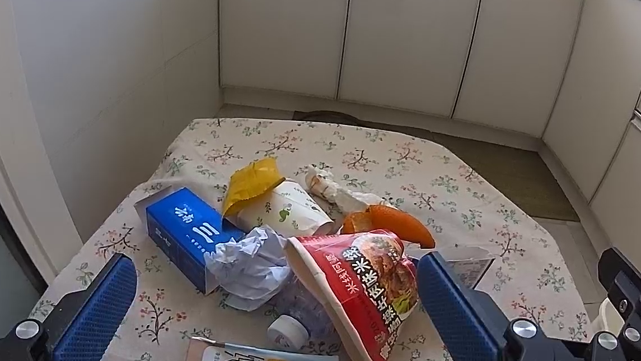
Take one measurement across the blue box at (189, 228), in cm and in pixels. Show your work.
Real size ≈ 7.1 cm
Opposite edges: (168, 257), (208, 204)
Size in the image = √((208 - 168)² + (257 - 204)²) = 66 px
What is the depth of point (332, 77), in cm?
106.7
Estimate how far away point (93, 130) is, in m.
0.530
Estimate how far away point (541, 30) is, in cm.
81.1
